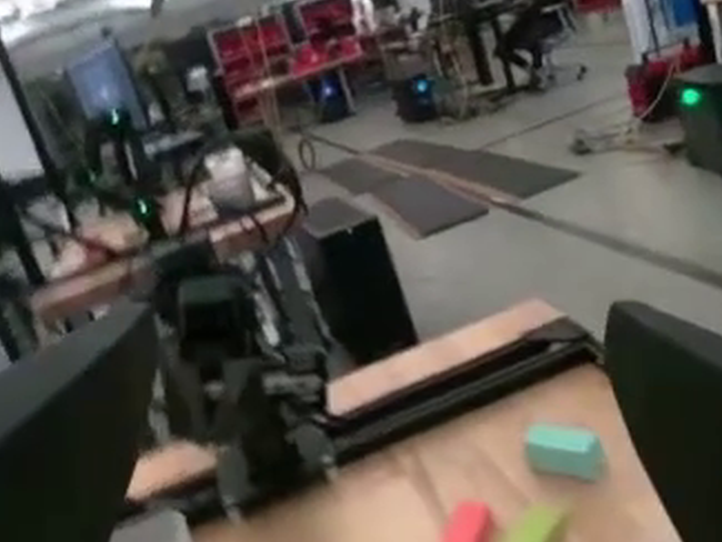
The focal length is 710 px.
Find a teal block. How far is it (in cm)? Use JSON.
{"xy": [563, 447], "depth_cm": 62.0}
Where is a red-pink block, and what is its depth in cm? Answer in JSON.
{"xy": [469, 525], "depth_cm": 58.7}
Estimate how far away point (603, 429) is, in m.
0.671
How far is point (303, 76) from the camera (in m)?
5.603
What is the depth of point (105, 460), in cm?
8.5
